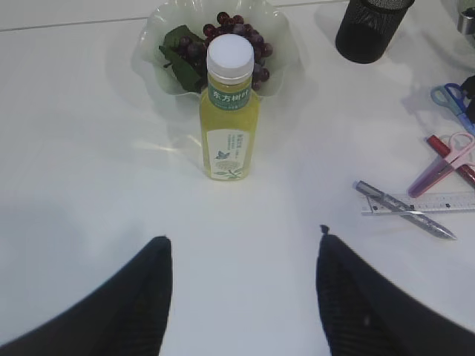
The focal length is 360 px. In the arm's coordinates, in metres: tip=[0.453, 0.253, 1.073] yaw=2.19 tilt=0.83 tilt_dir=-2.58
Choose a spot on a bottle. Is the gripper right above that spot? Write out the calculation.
Bottle: pixel (230, 101)
Spot straight below the gripper: (221, 322)
Error right in the picture ~ -0.002 m
Error up in the picture ~ 0.176 m
Picture right, in the arm's axes = (cos(yaw), sin(yaw)) = (cos(2.19), sin(2.19)) = (-0.580, 0.814)
Picture up, in the arm's axes = (-sin(yaw), cos(yaw)) = (-0.814, -0.580)
Move = error right * picture right + error up * picture up = -0.002 * (-0.580, 0.814) + 0.176 * (-0.814, -0.580) = (-0.142, -0.104) m
Target = tip + move = (0.453, 0.253) + (-0.142, -0.104) = (0.311, 0.149) m
Distance to move = sqrt((-0.142)**2 + (-0.104)**2) = 0.176 m
Lined up (within 0.02 m)? 0.176 >= 0.02, so no
